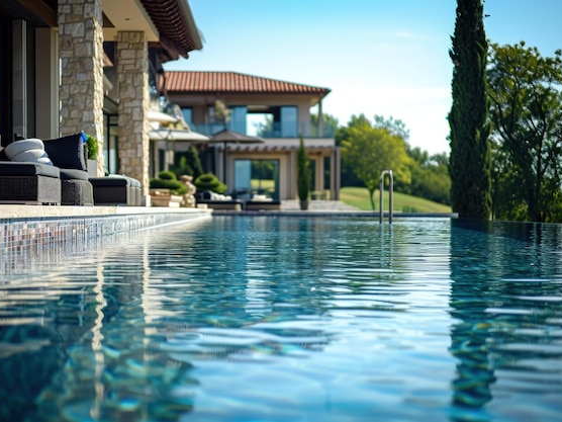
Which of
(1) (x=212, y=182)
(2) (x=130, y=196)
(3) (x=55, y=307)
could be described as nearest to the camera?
(3) (x=55, y=307)

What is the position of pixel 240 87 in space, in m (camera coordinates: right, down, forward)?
(-2.00, -6.01, 37.55)

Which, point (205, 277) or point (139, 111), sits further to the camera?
point (139, 111)

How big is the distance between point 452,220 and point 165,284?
1693 cm

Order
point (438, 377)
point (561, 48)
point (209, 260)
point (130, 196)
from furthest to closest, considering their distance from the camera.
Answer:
1. point (561, 48)
2. point (130, 196)
3. point (209, 260)
4. point (438, 377)

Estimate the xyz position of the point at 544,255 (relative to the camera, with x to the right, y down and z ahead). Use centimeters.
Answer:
(207, 35, 608)

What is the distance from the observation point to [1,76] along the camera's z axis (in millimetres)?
13414

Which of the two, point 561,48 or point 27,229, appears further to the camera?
point 561,48

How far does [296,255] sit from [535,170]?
95.4 ft

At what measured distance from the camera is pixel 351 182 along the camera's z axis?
60100 mm

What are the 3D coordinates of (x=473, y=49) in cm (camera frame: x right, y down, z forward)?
(510, -428, 2044)

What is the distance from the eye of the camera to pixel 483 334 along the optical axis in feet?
8.18

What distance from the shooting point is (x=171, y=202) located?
18.3 m

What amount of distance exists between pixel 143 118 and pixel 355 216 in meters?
9.46

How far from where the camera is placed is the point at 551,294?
140 inches

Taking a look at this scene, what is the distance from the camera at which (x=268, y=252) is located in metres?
6.19

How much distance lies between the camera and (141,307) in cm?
303

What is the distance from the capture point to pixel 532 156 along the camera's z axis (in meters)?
32.7

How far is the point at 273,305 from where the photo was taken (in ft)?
10.2

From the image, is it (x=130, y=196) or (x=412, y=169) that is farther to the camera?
(x=412, y=169)

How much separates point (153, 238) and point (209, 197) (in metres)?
16.1

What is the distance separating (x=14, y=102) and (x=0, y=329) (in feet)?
39.5

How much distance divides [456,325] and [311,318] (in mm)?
511
